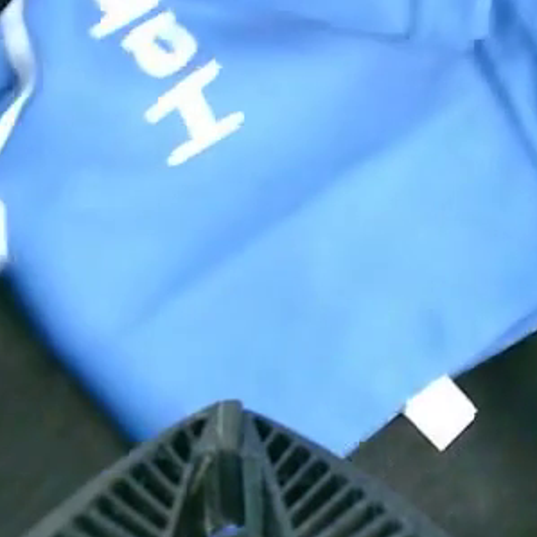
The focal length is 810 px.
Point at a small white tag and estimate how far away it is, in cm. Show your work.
Location: (440, 412)
Endpoints: (420, 431), (461, 390)
Apparent span = sqrt((461 - 420)^2 + (431 - 390)^2) = 58 px
Actual span ≈ 1.6 cm
Depth = focal length * actual span / apparent span = 810 * 1.6 / 58 = 22.3 cm
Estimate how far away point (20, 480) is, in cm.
23.0
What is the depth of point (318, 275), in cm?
21.0
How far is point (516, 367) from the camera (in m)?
0.225
